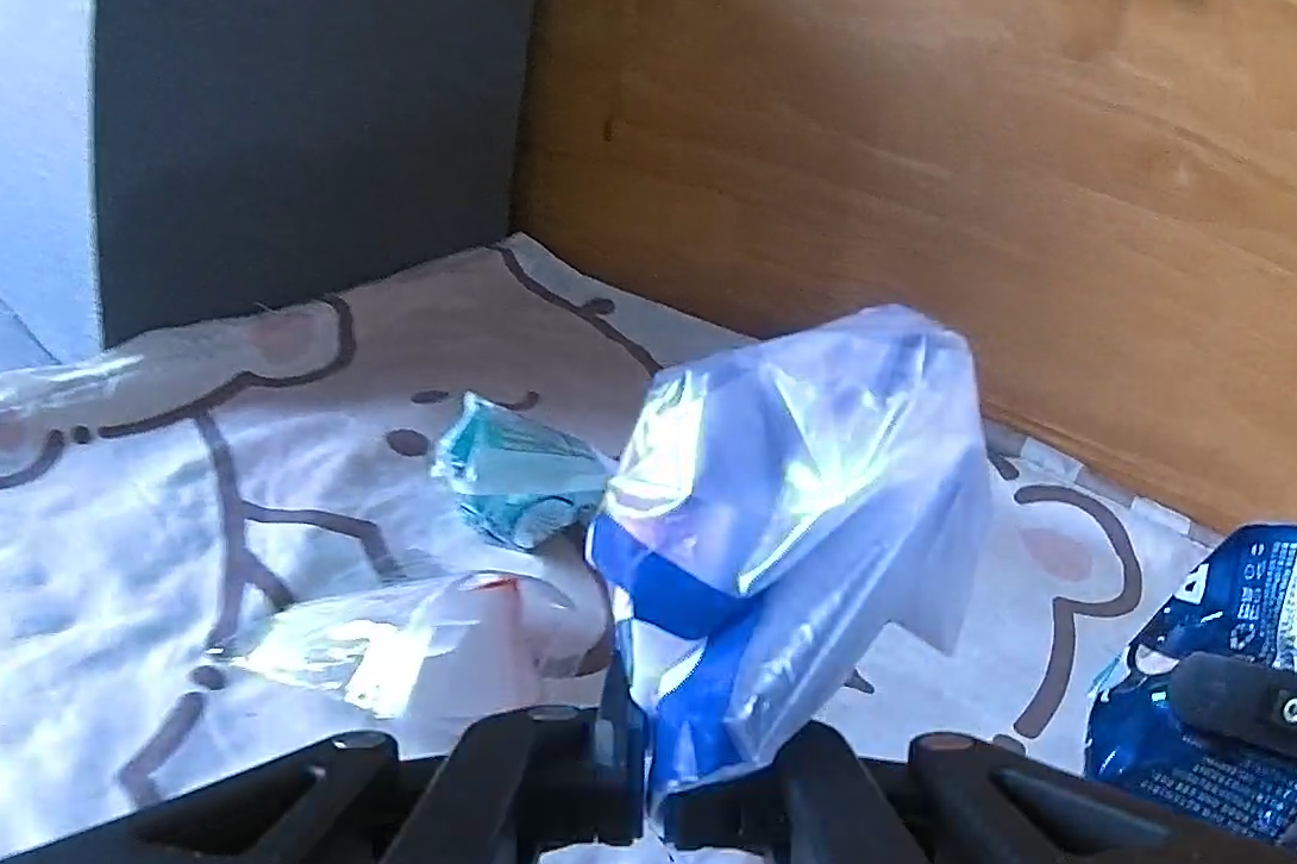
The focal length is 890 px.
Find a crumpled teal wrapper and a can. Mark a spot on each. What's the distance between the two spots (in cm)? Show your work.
Crumpled teal wrapper: at (517, 487), depth ≈ 37.0 cm
Can: at (1290, 612), depth ≈ 17.4 cm
Gap across the image ≈ 21.3 cm
Depth gap = 37.0 − 17.4 = 19.6 cm
Total distance = √(gap across the image² + depth gap²) = √(21.3² + 19.6²) = 28.9 cm
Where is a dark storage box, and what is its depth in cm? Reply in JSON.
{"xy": [243, 76], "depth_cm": 44.4}
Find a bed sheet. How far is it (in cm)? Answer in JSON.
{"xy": [64, 552], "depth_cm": 33.2}
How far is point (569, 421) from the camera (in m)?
0.512
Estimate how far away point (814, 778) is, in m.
0.088
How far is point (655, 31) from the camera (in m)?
0.581
